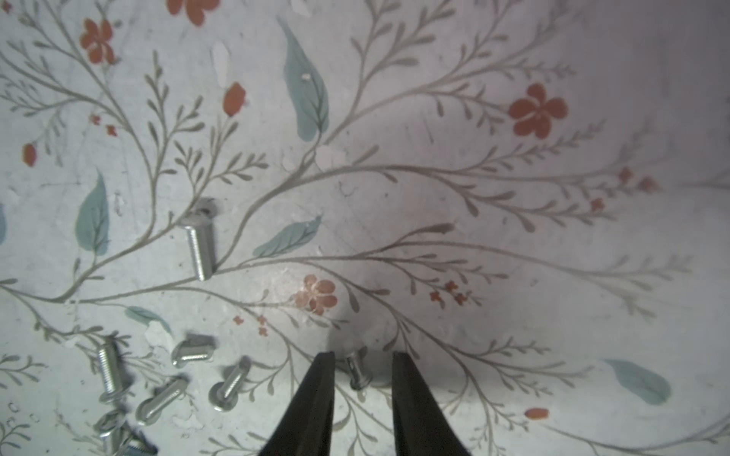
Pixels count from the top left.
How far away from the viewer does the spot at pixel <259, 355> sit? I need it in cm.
approximately 10.5 centimetres

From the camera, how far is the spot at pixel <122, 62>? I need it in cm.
approximately 8.3 centimetres

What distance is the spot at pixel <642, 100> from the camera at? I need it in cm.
approximately 7.0 centimetres

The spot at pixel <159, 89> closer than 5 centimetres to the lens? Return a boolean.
false

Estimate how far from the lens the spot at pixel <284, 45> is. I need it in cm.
approximately 7.6 centimetres

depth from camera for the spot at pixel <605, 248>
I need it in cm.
approximately 8.0 centimetres

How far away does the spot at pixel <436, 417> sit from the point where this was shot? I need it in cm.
approximately 6.5 centimetres

